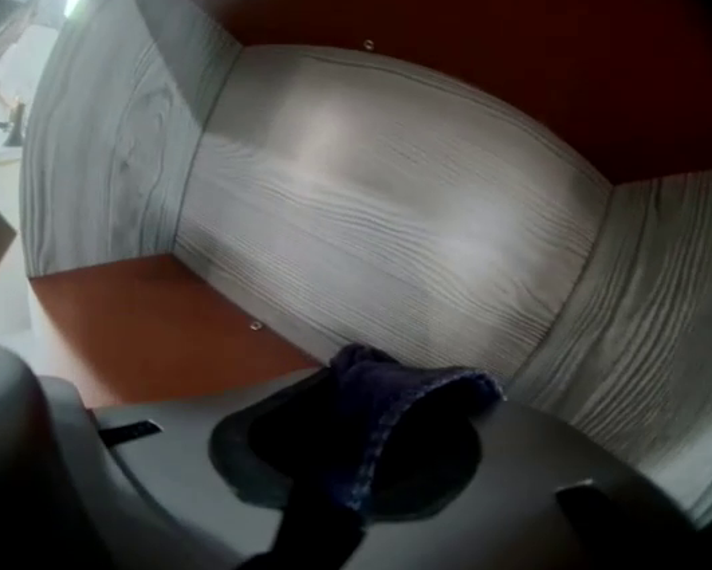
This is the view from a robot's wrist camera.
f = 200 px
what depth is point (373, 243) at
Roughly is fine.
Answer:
approximately 114 millimeters
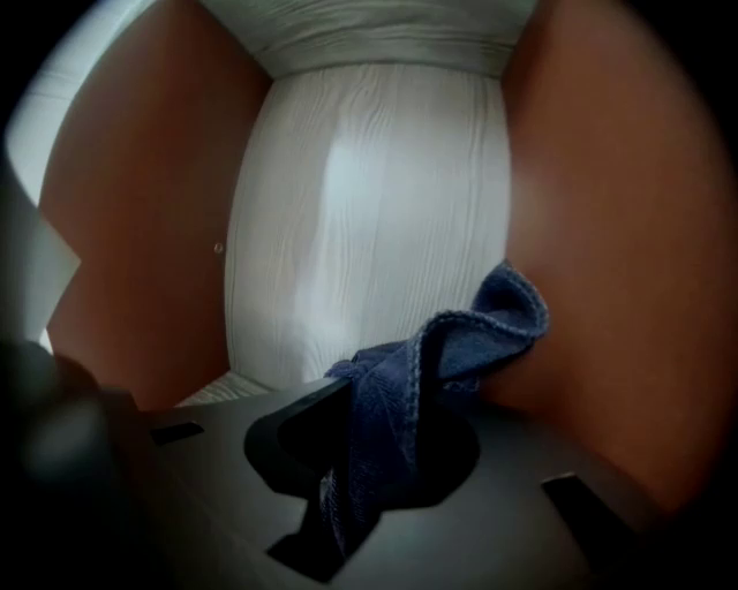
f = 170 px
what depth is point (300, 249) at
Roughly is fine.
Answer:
approximately 111 millimeters
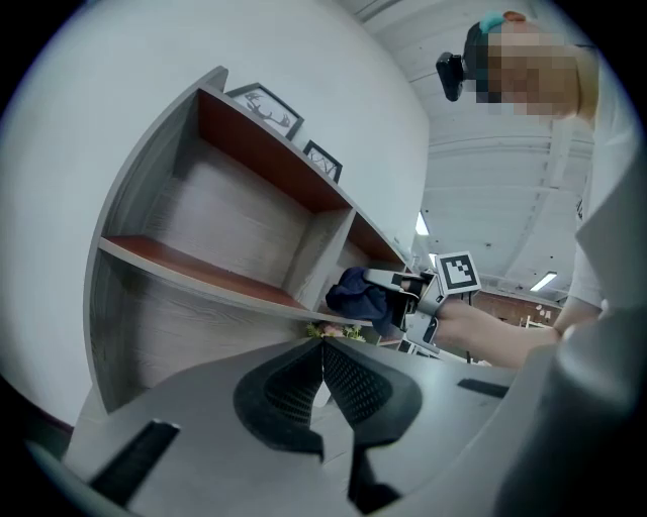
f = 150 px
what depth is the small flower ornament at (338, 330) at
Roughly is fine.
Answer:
approximately 380 millimeters
